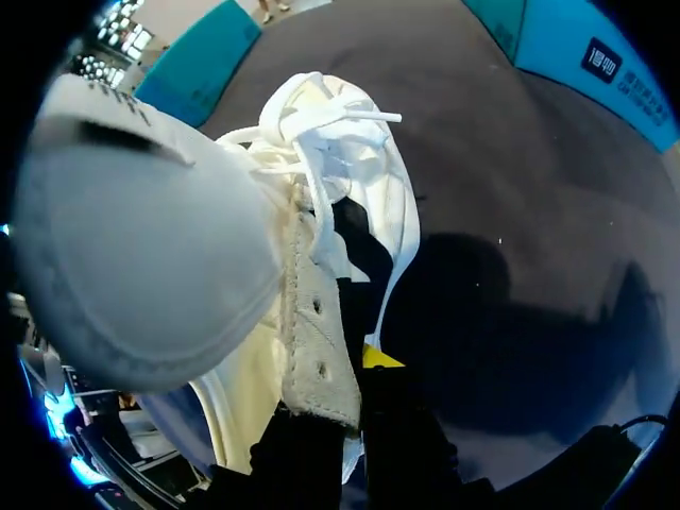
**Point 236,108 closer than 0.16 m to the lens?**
no

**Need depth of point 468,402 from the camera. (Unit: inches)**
5 in

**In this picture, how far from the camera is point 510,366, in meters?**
0.12 m

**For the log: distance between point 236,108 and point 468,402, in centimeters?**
40 cm

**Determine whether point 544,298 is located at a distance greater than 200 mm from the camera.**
no

